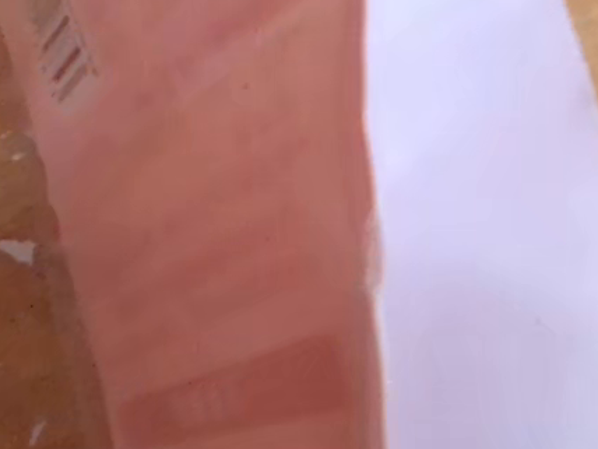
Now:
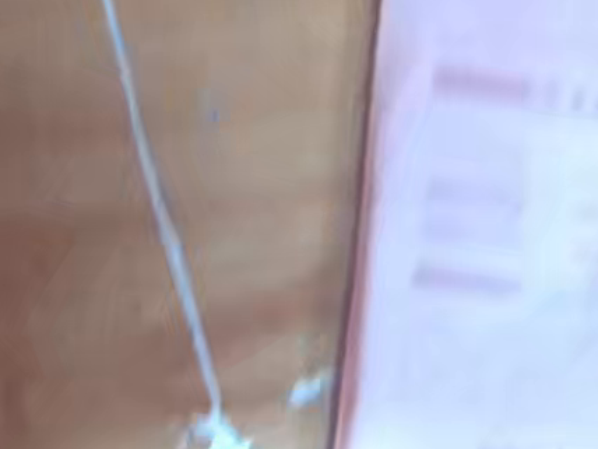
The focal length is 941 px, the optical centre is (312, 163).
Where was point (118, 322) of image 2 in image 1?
out of view
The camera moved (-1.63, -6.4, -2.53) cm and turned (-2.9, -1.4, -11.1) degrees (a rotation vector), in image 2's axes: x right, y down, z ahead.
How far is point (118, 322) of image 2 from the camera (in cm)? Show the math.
Match in image 1: out of view, so can't triangulate
Estimated depth ≈ 17.1 cm
